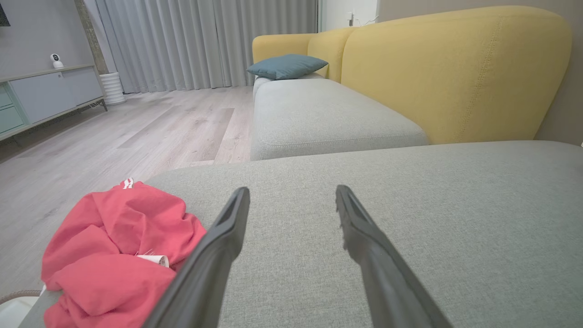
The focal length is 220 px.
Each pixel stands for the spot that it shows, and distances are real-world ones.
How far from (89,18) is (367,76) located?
324.5 cm

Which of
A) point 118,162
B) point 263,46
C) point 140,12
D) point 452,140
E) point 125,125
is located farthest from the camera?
point 140,12

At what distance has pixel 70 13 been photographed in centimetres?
230.1

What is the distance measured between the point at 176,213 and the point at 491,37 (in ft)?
2.647

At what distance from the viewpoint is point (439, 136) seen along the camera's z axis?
2.317 ft

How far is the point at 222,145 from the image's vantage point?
58.80 inches

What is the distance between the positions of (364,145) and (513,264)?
47.1 cm

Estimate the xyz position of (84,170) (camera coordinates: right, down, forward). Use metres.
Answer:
(-1.213, -0.024, 1.260)

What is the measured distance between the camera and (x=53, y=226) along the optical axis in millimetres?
851

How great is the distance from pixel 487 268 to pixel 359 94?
1001mm

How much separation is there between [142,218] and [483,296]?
1.202 ft

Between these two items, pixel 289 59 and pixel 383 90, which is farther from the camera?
pixel 289 59

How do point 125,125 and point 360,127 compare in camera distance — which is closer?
point 360,127

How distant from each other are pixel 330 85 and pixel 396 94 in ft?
1.582

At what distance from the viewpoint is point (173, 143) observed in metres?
1.553

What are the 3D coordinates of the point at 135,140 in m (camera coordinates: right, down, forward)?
(-1.169, -0.256, 1.641)

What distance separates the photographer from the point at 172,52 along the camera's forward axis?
125.93 inches

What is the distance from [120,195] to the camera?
0.276m

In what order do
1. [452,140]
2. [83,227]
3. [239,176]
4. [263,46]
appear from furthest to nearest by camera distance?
[263,46] > [452,140] > [239,176] > [83,227]

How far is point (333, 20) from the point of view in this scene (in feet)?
8.208

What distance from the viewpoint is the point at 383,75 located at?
1.001 meters

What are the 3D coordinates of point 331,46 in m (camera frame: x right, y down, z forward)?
(0.307, -0.978, 1.684)

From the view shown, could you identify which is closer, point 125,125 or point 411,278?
point 411,278
